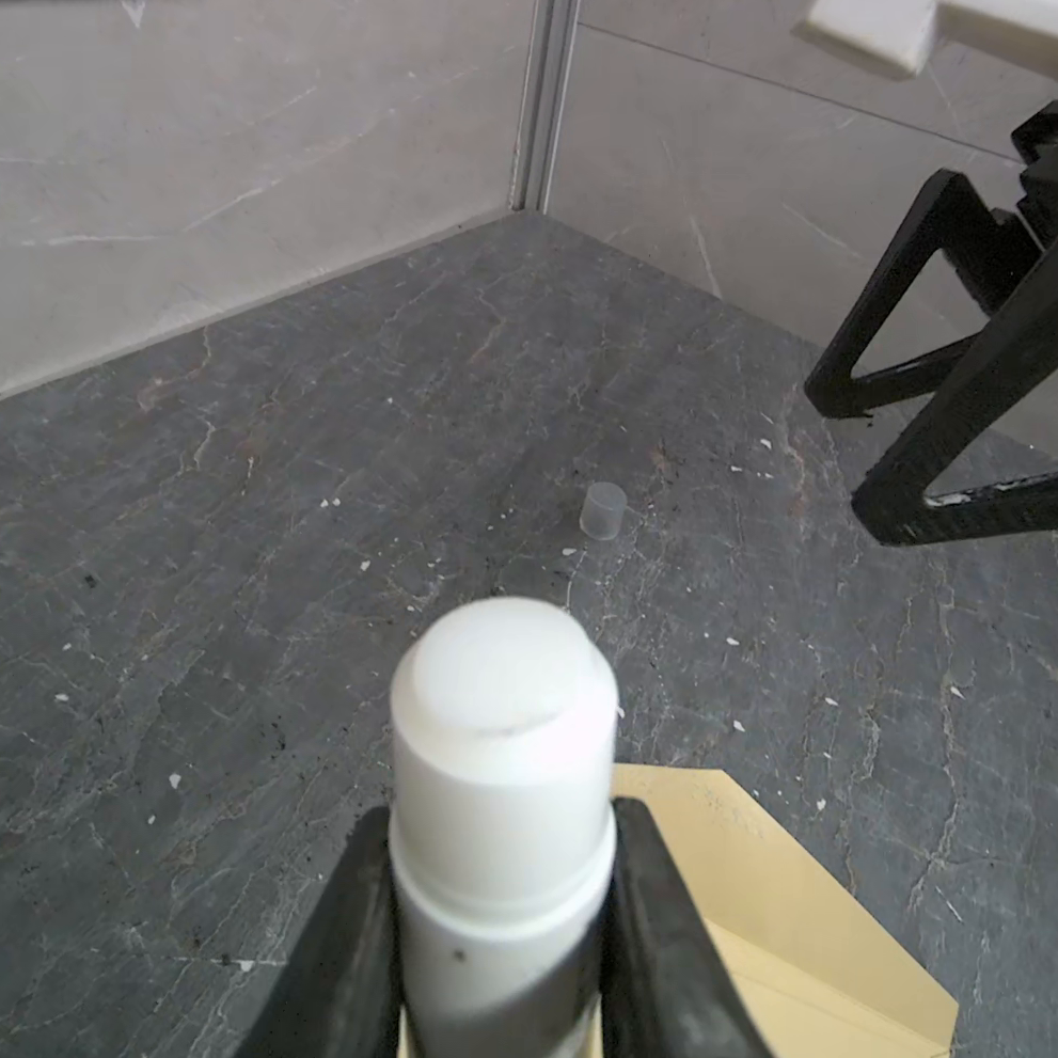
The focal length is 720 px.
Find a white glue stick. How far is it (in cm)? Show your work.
Pixel: (503, 682)
Edge pixels: (390, 858), (611, 861)
Size in pixels = sqrt((611 - 390)^2 + (861 - 858)^2) = 221 px
Real size: about 2.3 cm
Depth = focal length * real size / size in pixels = 720 * 2.3 / 221 = 7.5 cm
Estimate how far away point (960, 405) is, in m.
0.156
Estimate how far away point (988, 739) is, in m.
0.380
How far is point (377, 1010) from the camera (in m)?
0.065
